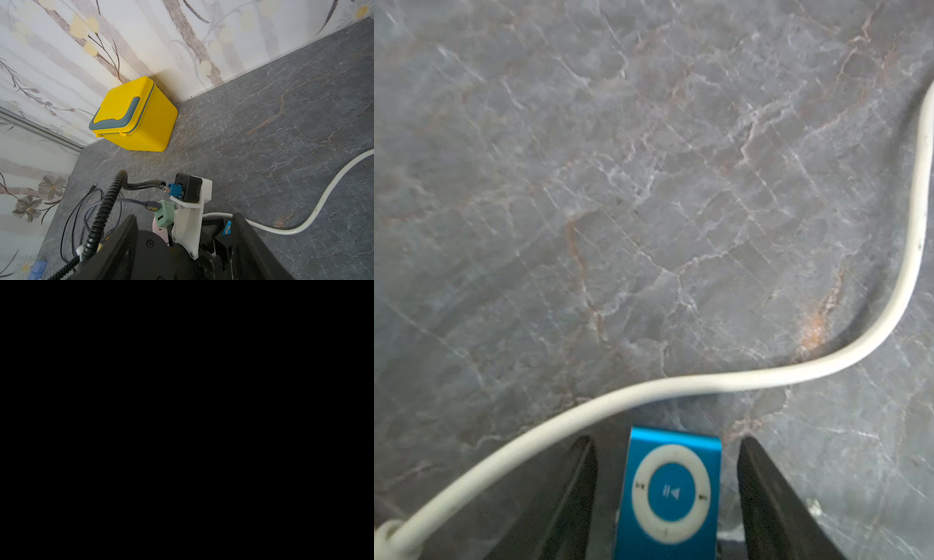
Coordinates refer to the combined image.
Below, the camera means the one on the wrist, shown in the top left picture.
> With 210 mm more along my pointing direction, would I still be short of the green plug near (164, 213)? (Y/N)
N
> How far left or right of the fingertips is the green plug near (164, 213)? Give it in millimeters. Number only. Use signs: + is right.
-31
